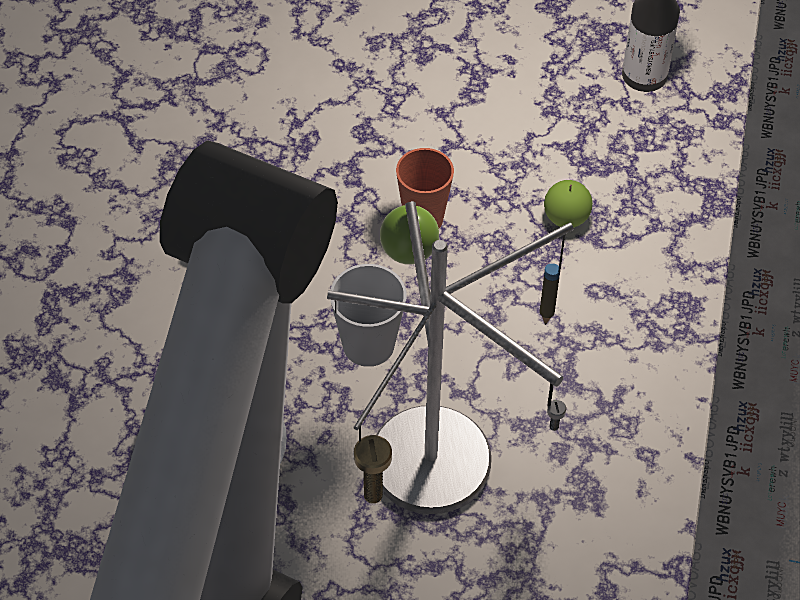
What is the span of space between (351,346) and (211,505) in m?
0.611

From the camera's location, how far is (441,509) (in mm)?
2117

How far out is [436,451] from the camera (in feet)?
7.013

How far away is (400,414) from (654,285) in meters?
0.378

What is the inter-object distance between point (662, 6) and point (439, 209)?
0.400 meters

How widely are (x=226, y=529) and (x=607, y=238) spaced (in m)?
0.785

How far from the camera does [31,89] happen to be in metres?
2.493

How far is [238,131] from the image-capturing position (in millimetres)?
2453

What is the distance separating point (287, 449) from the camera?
2175 mm

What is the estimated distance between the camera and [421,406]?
2.194 meters

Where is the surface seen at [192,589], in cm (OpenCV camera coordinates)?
(-15.3, 21.4, 135.6)

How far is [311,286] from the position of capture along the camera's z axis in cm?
231.0

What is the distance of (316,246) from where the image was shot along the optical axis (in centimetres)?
154.4

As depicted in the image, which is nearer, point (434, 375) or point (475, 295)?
point (434, 375)

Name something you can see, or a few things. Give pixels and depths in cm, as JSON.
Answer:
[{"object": "ball", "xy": [400, 234], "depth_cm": 202.2}]

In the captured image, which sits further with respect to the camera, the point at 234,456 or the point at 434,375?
the point at 434,375

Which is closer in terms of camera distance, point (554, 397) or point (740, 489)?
point (554, 397)

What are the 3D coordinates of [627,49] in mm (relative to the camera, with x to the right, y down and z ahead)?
(306, -337, 2465)
